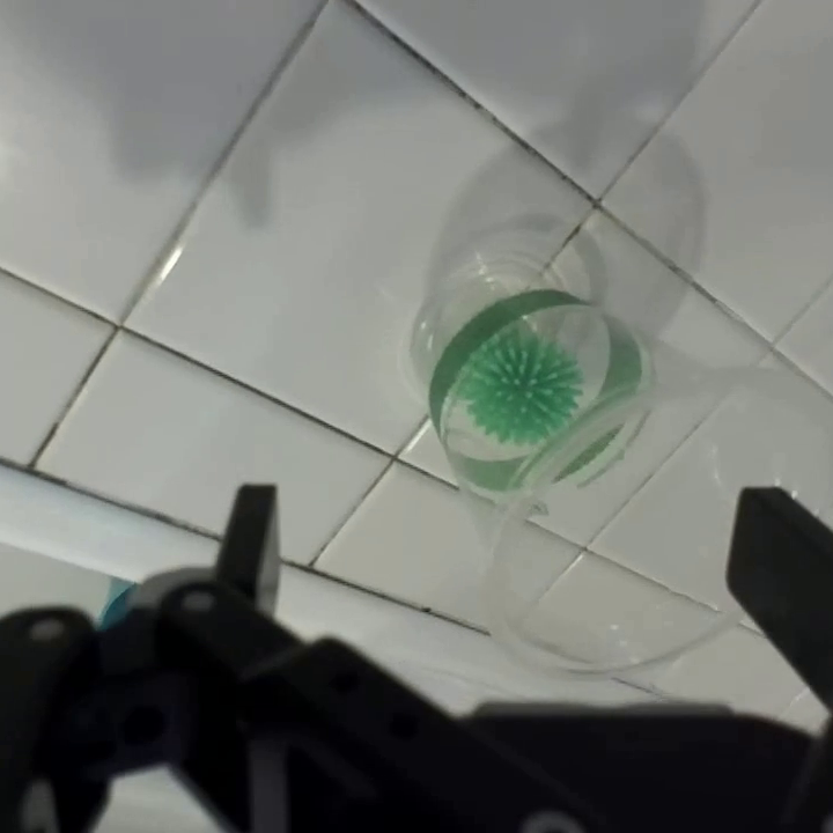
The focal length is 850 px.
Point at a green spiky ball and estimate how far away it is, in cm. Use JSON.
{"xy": [524, 380], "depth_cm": 29.8}
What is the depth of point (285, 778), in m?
0.097
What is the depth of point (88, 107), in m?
0.218
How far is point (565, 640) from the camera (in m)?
0.398
